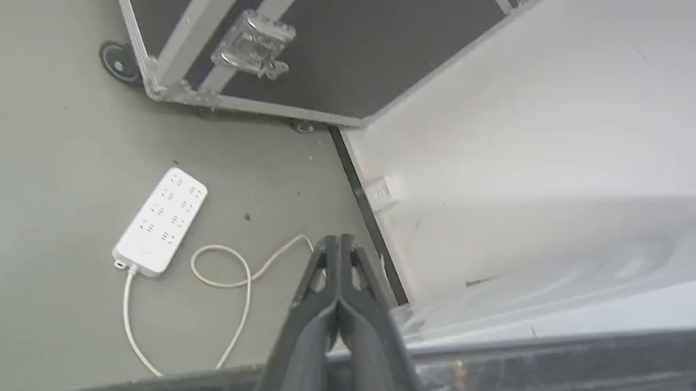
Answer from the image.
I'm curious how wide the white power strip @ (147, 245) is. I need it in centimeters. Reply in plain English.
The white power strip @ (147, 245) is approximately 9.9 centimetres in width.
